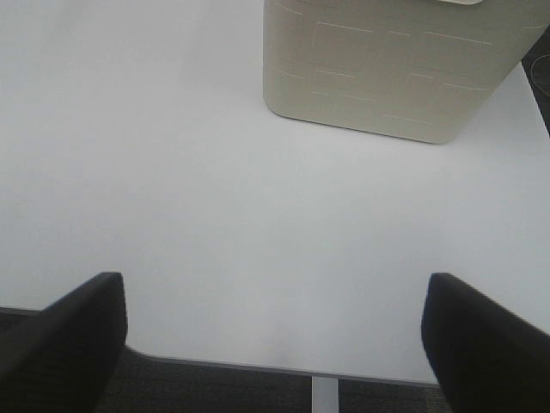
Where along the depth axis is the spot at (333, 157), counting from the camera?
around 440 mm
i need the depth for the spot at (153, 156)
around 416 mm
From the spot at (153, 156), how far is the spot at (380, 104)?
around 222 mm
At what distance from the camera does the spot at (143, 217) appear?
around 374 mm
